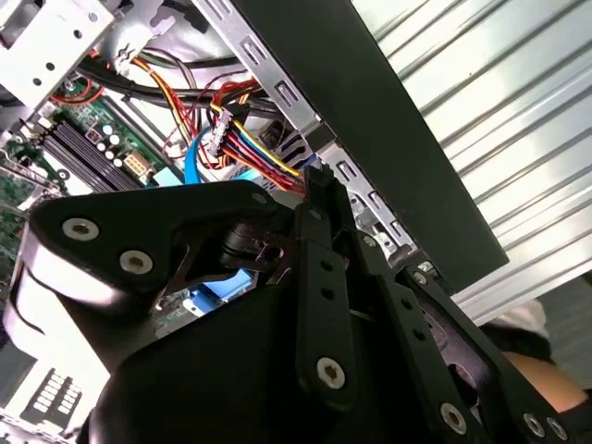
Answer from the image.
[request] Which of point x=316, y=192 and point x=496, y=417 is at the greater distance from the camera?
[reply] point x=316, y=192
[request] what is distance between point x=65, y=266 and point x=570, y=90
(Unit: centimeters) Just the number.
[reply] 41.6
[request] Need depth of point x=65, y=266 from the camera. (Unit: centimeters) Just the number.
[reply] 6.5
[request] Say which is more distant from the camera: point x=82, y=281 or point x=585, y=145.
[reply] point x=585, y=145
[request] Is the separation between point x=570, y=90 and the camera under 10 cm? (yes/no)
[reply] No
